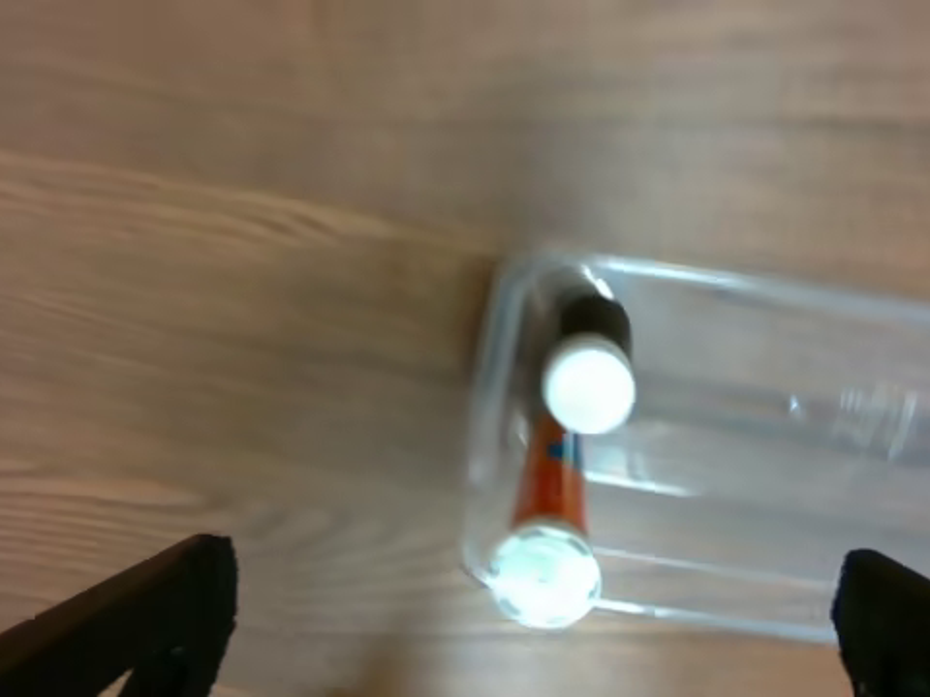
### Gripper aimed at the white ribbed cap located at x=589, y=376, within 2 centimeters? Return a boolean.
False

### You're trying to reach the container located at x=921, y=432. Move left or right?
Right.

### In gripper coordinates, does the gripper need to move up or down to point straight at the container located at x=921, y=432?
Down.

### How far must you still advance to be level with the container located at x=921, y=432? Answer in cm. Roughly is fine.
21 centimeters.

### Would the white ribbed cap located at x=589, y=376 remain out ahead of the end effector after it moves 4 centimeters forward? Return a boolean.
True

